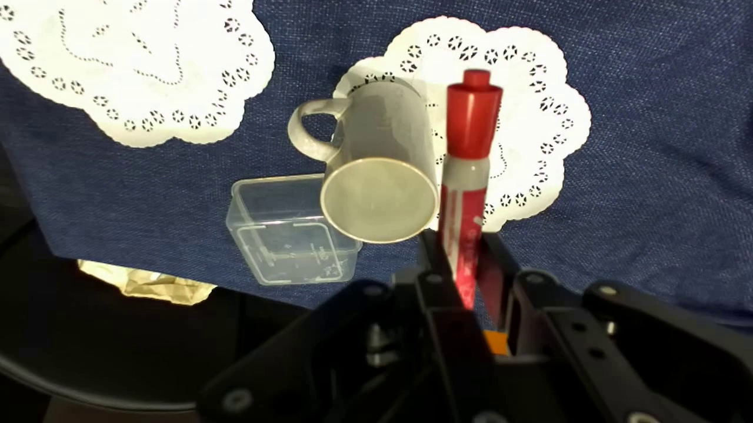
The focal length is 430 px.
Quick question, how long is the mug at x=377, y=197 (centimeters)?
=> It's 12.7 centimeters long.
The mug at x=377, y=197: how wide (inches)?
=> About 3.3 inches across.
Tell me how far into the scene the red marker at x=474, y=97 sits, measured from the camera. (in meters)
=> It's about 0.141 meters away.
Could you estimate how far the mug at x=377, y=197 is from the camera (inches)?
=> 12.7 inches from the camera.
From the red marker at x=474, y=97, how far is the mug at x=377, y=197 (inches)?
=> It comes to 7.3 inches.
